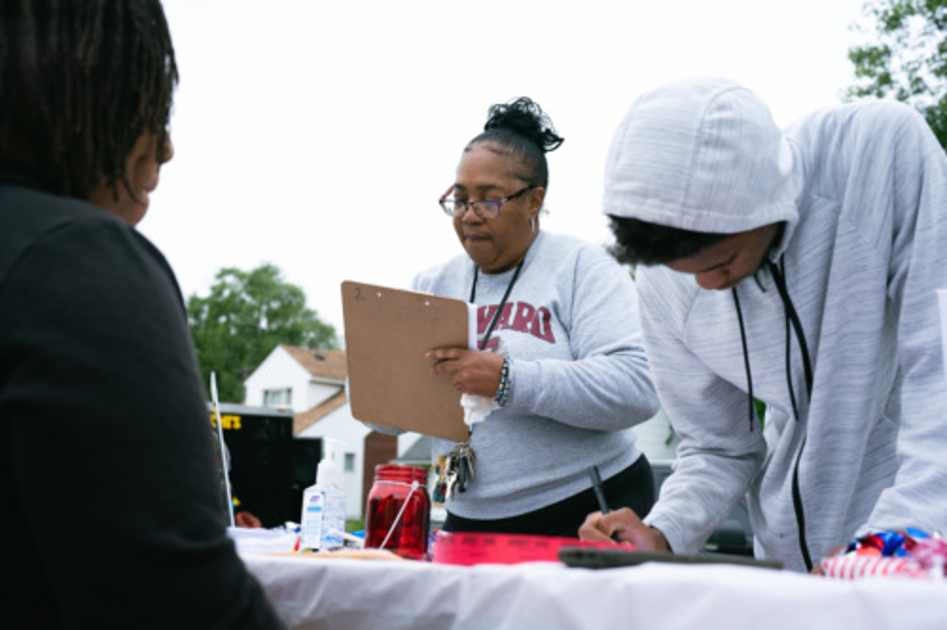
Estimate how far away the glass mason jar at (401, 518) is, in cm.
168.0
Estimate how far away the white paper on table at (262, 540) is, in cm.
159.8
